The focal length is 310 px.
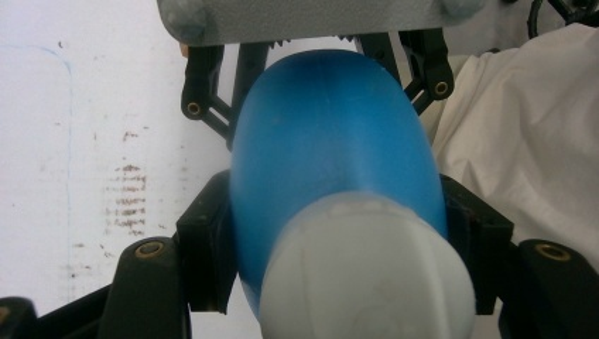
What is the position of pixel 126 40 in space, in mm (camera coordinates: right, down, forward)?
(-177, -132, 310)

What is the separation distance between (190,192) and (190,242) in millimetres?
256

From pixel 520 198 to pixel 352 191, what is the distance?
1.188 ft

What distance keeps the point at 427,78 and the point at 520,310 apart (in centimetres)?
8.3

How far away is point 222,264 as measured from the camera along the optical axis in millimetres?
79

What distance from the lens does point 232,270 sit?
0.282 feet

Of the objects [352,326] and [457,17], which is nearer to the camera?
[352,326]

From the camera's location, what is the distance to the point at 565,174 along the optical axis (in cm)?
32.0

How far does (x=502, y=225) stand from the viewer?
74mm

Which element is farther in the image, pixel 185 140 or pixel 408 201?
pixel 185 140

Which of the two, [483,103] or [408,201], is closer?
[408,201]

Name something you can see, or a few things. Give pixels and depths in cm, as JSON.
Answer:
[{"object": "bottle", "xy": [332, 141], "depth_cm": 7.5}]

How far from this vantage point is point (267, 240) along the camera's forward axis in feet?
0.244

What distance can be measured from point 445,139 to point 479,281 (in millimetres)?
396

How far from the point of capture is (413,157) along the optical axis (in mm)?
82

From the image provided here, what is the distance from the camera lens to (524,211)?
336 mm

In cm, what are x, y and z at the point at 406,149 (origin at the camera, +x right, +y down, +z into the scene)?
(2.8, -0.6, 8.1)

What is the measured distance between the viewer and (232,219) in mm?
85
